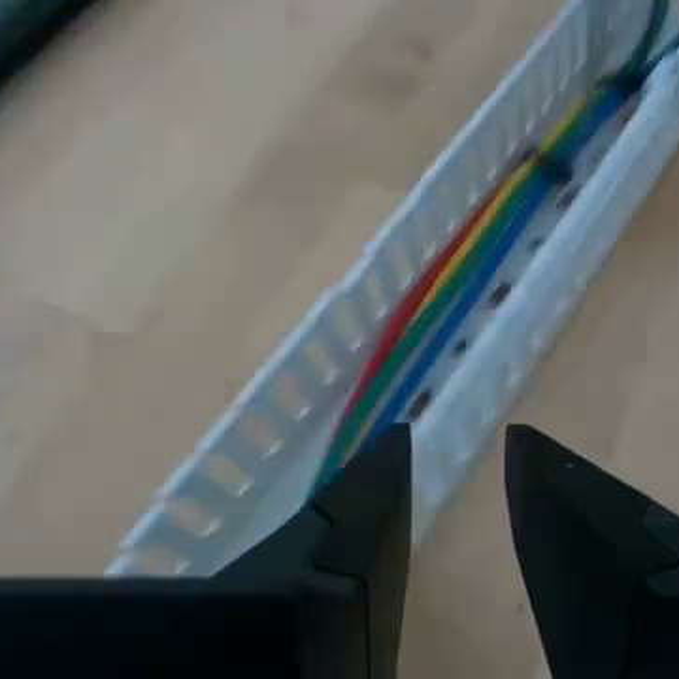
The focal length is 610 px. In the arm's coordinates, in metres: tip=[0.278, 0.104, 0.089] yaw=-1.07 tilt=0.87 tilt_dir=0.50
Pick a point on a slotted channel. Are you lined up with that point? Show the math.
Slotted channel: at (425, 359)
Where the gripper would land if it went straight down: (444, 548)
Gap right in the picture: about -0.004 m
Gap up in the picture: about 0.063 m
Picture right, in the arm's axes = (cos(yaw), sin(yaw)) = (cos(-1.07), sin(-1.07)) = (0.480, -0.877)
Picture up, in the arm's axes = (-sin(yaw), cos(yaw)) = (0.877, 0.480)
Move = gap right * picture right + gap up * picture up = -0.004 * (0.480, -0.877) + 0.063 * (0.877, 0.480) = (0.053, 0.034) m
New position = tip + move = (0.278, 0.104) + (0.053, 0.034) = (0.331, 0.138) m
Length of the move = sqrt(0.053^2 + 0.034^2) = 0.063 m
Lined up (within 0.02 m)? 0.063 >= 0.02, so no
